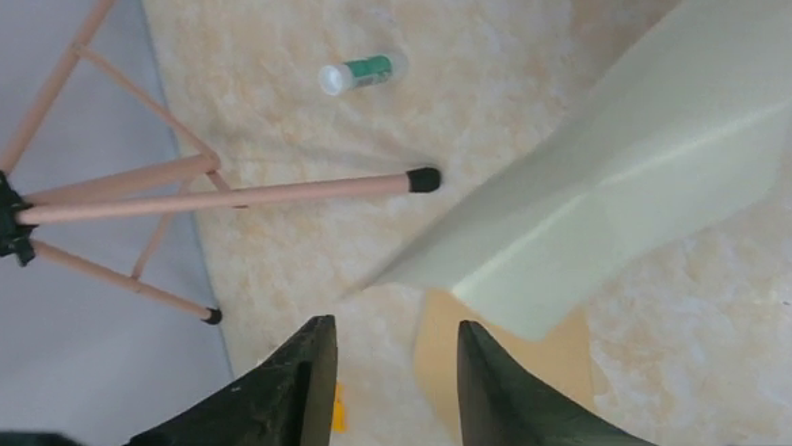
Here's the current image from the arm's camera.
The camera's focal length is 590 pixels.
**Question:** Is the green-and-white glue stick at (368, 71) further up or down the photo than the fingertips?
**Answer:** up

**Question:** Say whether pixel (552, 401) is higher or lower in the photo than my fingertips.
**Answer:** lower

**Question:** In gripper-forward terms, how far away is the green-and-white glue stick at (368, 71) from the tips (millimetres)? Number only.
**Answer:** 284

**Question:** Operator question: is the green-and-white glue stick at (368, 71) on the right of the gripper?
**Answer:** no

